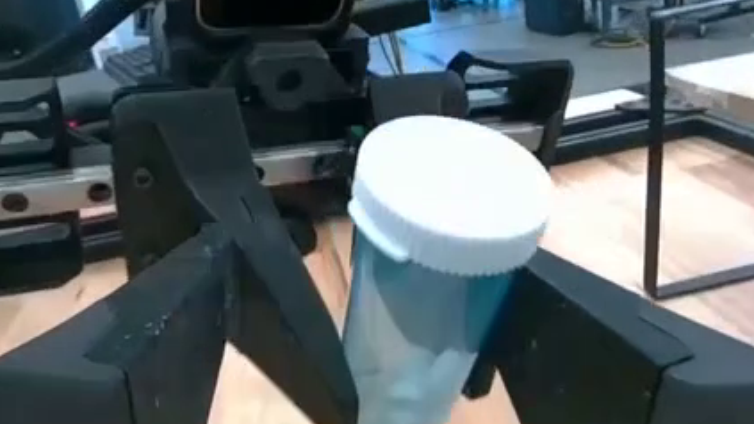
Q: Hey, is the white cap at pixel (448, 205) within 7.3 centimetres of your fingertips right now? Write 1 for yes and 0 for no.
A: 1
